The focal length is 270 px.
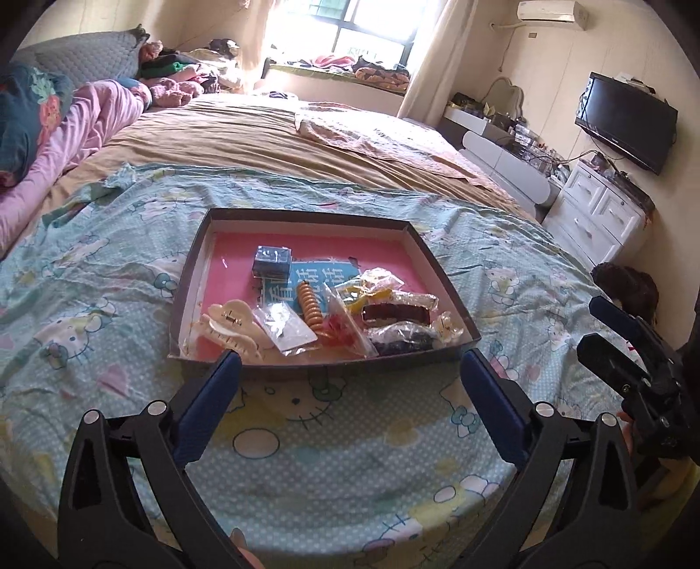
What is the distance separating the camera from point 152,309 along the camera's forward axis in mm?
226

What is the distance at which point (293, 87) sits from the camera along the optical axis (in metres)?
2.202

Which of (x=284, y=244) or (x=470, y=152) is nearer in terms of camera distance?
(x=284, y=244)

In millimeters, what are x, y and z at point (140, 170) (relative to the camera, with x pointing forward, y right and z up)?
(435, -472, 246)

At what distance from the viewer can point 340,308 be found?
24.8cm

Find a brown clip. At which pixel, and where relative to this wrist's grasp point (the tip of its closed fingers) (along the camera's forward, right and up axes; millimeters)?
[396, 314], offset (131, 46, 0)

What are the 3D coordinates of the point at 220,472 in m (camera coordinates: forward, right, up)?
(0.145, -0.095, -0.143)

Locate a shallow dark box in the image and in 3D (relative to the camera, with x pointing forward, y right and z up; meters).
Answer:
[306, 217], at (0.371, -0.061, 0.087)

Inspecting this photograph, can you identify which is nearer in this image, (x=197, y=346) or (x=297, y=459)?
(x=297, y=459)

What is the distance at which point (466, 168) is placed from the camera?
982 mm

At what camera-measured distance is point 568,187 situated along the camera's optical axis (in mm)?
1136

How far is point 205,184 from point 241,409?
0.424 meters

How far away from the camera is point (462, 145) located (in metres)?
2.149

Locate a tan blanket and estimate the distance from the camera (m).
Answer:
(306, 145), 0.716 m

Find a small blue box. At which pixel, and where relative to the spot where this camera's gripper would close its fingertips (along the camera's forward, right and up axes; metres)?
(271,261), offset (0.160, -0.085, 0.054)

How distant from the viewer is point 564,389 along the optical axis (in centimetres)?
27.4

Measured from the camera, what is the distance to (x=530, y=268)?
48.3cm

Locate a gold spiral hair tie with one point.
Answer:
(312,310)

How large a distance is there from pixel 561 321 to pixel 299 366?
0.488 metres

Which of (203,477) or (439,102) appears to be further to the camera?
(439,102)

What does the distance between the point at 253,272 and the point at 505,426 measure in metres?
0.294

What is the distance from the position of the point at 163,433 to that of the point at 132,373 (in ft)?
0.615

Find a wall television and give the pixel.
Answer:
[625,117]
